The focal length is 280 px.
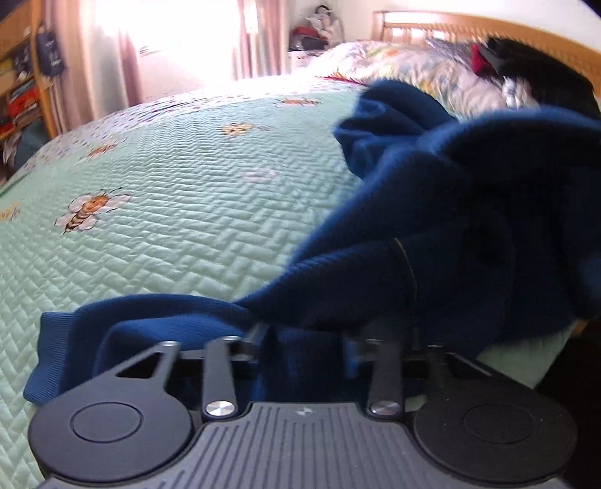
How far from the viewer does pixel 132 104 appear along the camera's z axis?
1664 mm

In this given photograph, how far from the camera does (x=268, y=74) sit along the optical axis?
2.016 metres

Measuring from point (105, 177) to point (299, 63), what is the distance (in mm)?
2121

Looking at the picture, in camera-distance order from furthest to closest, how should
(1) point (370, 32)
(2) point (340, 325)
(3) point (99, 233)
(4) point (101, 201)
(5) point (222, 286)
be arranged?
(1) point (370, 32) → (4) point (101, 201) → (3) point (99, 233) → (5) point (222, 286) → (2) point (340, 325)

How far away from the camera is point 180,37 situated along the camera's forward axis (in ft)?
5.251

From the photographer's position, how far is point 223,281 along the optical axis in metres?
0.228

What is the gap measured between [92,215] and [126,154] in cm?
28.7

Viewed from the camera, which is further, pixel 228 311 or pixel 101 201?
pixel 101 201

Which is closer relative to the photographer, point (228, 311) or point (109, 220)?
point (228, 311)

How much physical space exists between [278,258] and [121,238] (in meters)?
0.195

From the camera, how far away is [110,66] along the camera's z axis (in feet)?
4.454

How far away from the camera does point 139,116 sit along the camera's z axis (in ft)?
2.968

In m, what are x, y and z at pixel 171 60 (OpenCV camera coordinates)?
(-1.087, -1.634, 1.680)

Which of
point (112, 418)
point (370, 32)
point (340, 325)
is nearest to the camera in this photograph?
point (112, 418)

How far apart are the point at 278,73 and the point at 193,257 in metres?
2.365

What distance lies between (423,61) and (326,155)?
2.639ft

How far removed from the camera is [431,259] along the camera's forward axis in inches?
5.72

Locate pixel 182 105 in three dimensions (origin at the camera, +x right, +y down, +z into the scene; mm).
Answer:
(-497, -627, 942)

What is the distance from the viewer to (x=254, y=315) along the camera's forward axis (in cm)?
14.7

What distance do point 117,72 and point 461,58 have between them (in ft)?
7.323

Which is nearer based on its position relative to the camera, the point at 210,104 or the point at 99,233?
the point at 99,233

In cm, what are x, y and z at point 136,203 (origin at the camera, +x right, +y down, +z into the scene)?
(-23.6, -7.8, 33.9)

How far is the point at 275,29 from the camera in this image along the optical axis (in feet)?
5.772
